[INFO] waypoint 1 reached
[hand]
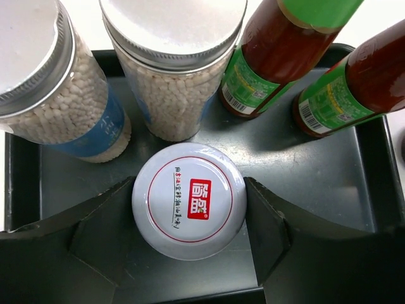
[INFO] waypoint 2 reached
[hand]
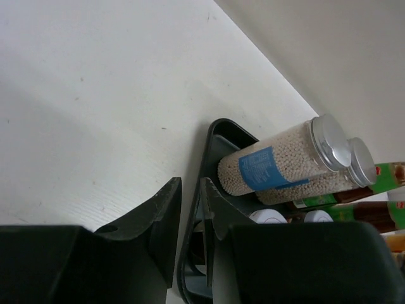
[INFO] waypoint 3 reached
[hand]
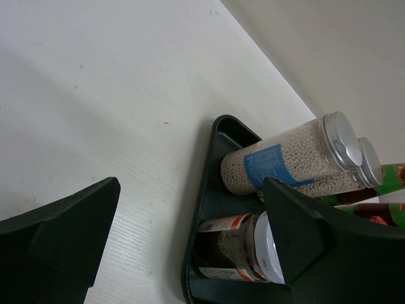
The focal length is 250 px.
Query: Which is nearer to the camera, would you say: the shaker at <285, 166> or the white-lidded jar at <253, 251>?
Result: the white-lidded jar
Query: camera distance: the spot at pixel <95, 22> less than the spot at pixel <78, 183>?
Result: no
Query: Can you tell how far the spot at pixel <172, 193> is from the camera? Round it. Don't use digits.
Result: twenty-seven centimetres
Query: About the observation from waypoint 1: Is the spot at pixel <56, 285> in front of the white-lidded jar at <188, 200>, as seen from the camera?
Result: yes
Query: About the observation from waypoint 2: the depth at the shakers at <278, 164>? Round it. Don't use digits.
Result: twenty-seven centimetres
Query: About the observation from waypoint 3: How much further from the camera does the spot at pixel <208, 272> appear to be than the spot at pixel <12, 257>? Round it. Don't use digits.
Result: eighteen centimetres
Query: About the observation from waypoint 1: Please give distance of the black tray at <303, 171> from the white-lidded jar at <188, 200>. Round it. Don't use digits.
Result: sixteen centimetres
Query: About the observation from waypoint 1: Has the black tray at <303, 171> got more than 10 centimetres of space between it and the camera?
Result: yes
